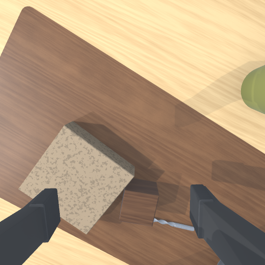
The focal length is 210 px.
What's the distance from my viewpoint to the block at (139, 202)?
About 24.5 centimetres.
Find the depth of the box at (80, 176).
24.7 centimetres or so.
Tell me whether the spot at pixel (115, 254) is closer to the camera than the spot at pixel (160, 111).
Nope.
